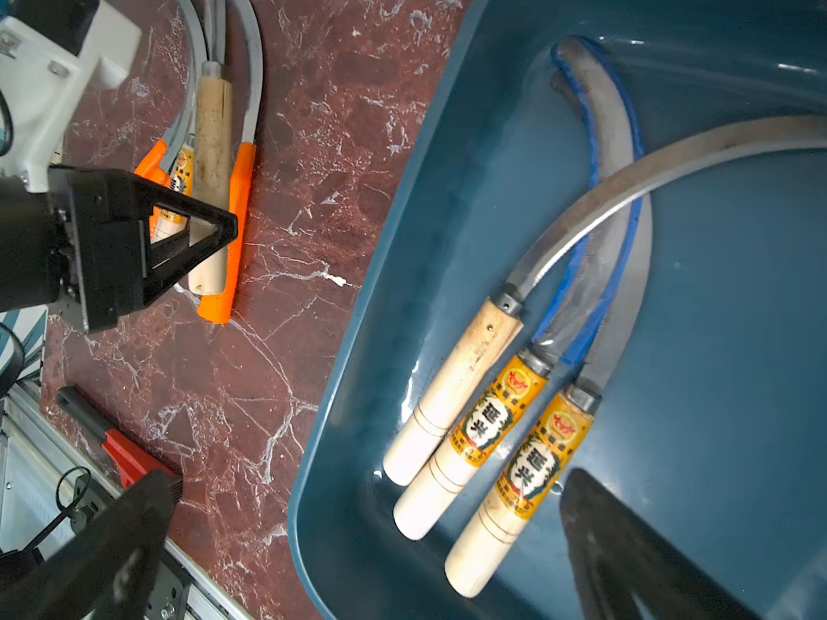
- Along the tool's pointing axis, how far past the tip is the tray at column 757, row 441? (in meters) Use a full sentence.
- Projected onto the approach axis, the distance from the fingertips to the tray at column 757, row 441 comes to 0.069 meters.
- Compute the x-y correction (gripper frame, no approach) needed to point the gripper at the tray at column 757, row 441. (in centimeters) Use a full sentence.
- The sideways and vertical offset from the gripper's axis to the tray at column 757, row 441 is 18.5 centimeters right and 6.3 centimeters down.
